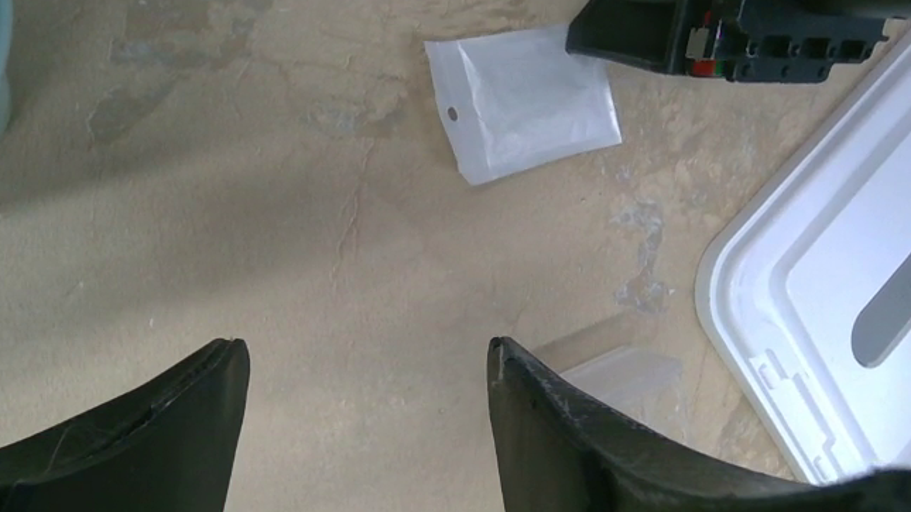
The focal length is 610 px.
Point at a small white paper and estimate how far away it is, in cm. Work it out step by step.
Location: (523, 95)
Edge pixels: (508, 32), (541, 164)
Apparent size = √((541 - 508)² + (164 - 32)²) = 136 px
True size ≈ 5.9 cm
Distance = focal length × true size / apparent size = 610 × 5.9 / 136 = 26.5 cm
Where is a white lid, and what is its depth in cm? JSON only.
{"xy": [843, 279], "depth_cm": 32.9}
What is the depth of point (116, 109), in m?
0.212
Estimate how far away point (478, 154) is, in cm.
26.3
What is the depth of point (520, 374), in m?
0.115
